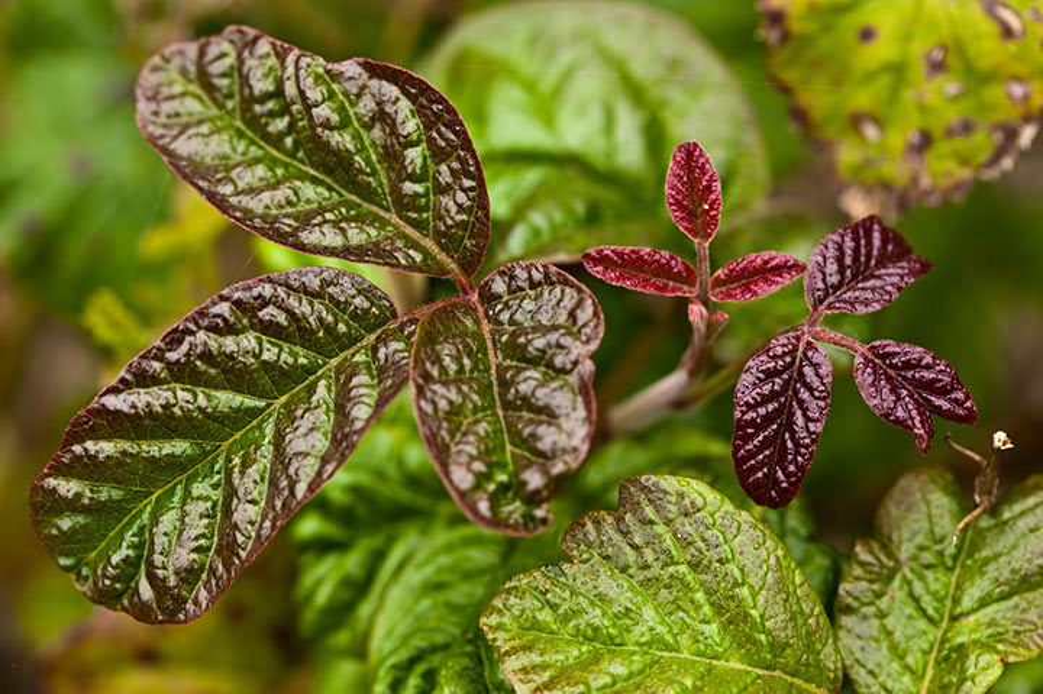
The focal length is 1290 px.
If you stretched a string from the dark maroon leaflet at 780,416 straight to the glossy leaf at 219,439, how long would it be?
About 72 mm
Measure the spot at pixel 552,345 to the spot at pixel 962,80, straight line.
About 98 mm
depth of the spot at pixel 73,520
About 166 mm
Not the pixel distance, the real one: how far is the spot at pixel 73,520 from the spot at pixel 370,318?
About 46 mm
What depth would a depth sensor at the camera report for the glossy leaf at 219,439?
About 166 mm
